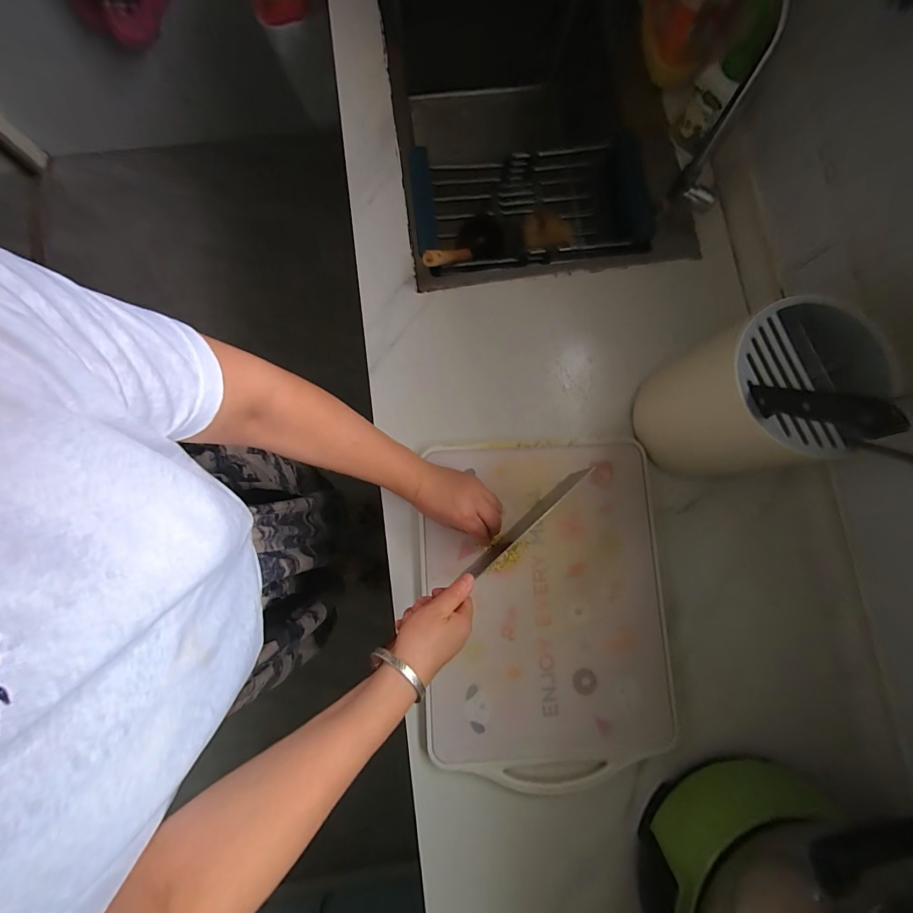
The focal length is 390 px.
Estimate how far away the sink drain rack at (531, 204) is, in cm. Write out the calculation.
Edge pixels: (413, 216), (650, 191)
Actual span ≈ 40.4 cm
Span in the image = sqrt((650 - 413)^2 + (216 - 191)^2) = 238 px
Depth = focal length * actual span / span in the image = 390 * 40.4 / 238 = 66.2 cm
